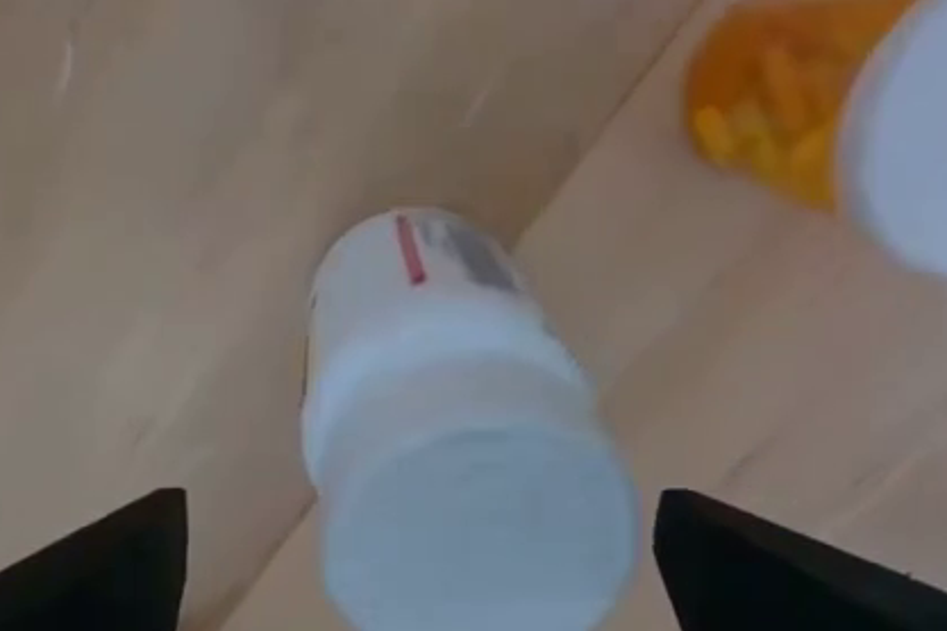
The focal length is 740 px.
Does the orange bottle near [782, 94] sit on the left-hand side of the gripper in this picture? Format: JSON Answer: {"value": false}
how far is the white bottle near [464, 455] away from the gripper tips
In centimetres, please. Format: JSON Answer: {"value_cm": 1.7}
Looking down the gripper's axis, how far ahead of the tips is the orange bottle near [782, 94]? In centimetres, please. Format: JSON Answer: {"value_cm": 3.8}
